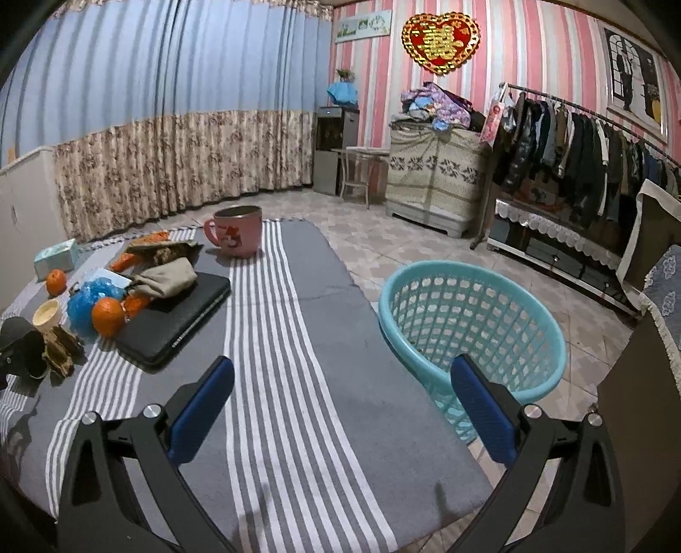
the spot at (382, 165) depth = 2.42 metres
lens-to-spot at (211, 313) distance = 0.27 metres
farther item, the spot at (412, 235) vs the spot at (360, 212) = the spot at (360, 212)
